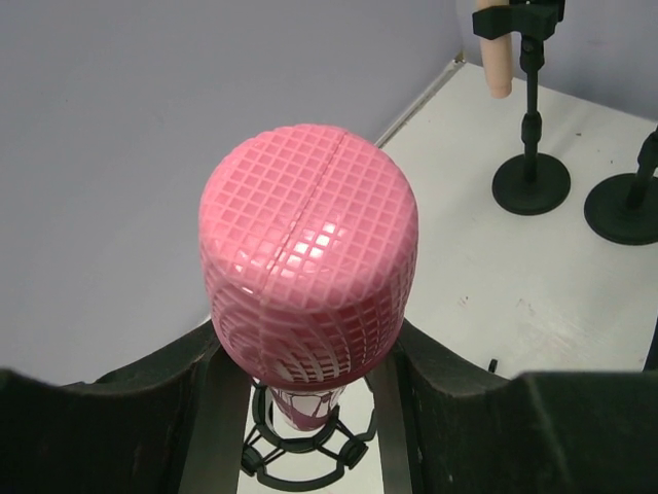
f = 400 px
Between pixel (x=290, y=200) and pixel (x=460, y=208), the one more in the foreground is pixel (x=290, y=200).
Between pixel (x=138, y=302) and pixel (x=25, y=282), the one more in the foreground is pixel (x=25, y=282).
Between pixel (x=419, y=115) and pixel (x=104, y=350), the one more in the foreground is pixel (x=104, y=350).
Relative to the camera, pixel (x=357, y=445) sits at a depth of 241 mm.
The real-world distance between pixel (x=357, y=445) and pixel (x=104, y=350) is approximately 566 mm.
